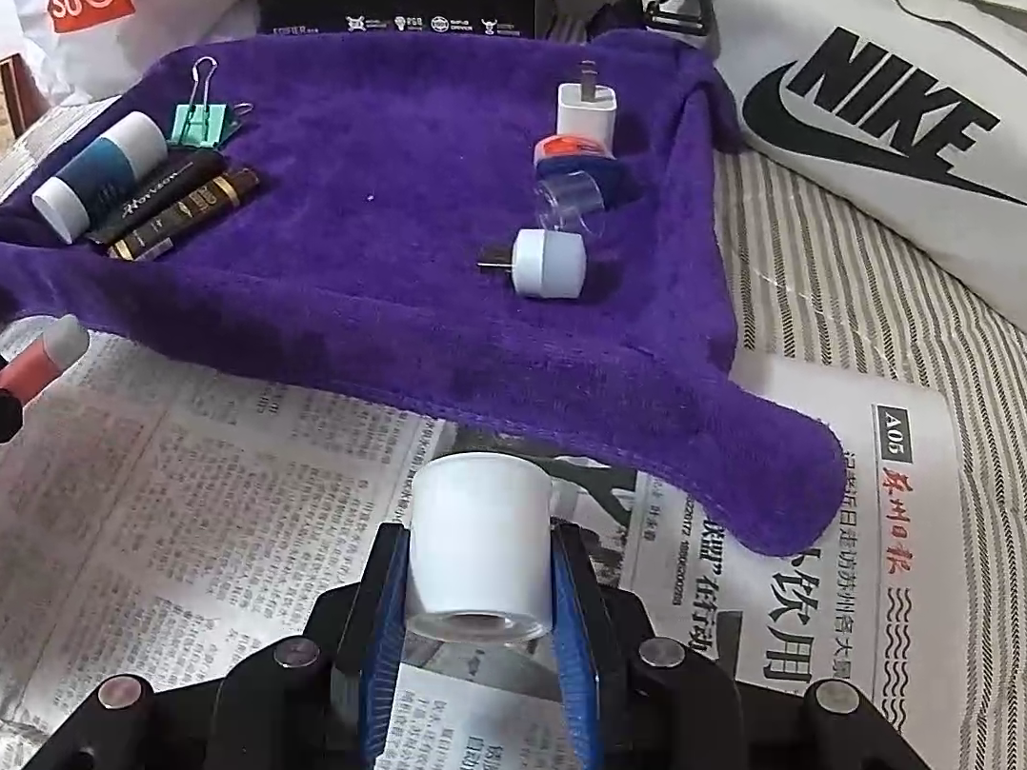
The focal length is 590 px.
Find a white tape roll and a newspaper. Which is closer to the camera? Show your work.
White tape roll: pixel (479, 528), depth ≈ 10.3 cm
Newspaper: pixel (168, 516), depth ≈ 16.3 cm
Compare the depths: 10.3 < 16.3
Answer: white tape roll
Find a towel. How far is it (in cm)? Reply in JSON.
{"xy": [390, 147], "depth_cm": 26.5}
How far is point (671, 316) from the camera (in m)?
0.155
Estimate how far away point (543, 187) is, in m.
0.204
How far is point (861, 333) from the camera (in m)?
0.196
